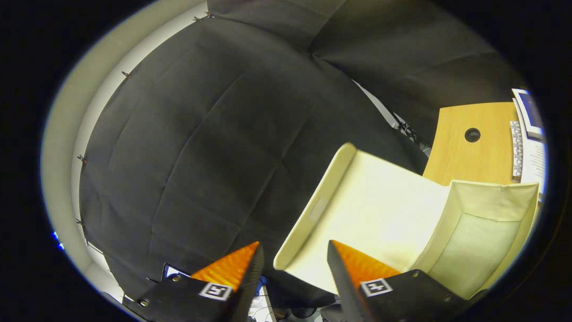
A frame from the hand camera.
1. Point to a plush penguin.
no plush penguin in this image
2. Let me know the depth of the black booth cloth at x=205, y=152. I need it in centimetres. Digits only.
61.2
